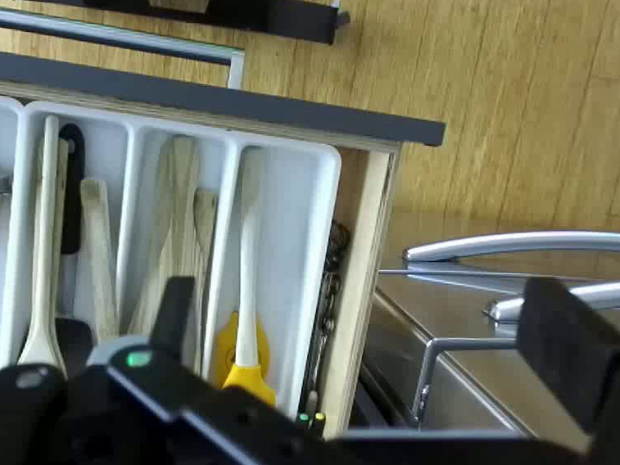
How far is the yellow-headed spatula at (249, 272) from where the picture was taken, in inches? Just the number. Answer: 21.8
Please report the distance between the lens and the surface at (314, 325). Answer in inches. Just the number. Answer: 23.1
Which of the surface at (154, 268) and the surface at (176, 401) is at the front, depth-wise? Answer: surface at (176, 401)
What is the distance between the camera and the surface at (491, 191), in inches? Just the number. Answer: 58.1
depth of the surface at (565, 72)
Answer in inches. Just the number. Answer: 56.8
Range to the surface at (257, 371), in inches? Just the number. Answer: 22.3
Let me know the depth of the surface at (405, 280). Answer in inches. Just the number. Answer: 27.0
